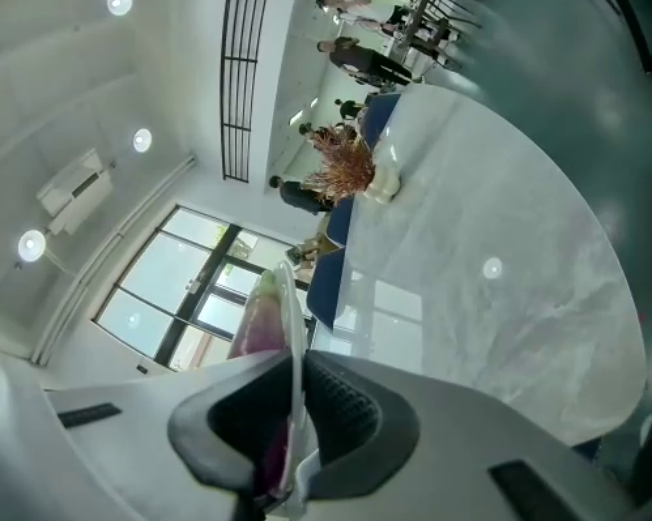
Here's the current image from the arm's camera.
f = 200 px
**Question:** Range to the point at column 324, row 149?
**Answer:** 0.48 m

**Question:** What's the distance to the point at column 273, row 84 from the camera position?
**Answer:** 2.92 m

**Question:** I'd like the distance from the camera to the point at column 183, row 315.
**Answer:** 3.21 m

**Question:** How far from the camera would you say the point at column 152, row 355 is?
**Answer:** 2.61 m

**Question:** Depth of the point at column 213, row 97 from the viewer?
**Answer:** 3.08 m

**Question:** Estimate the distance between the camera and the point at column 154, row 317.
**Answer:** 2.95 m

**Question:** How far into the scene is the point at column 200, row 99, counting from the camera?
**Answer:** 3.10 m

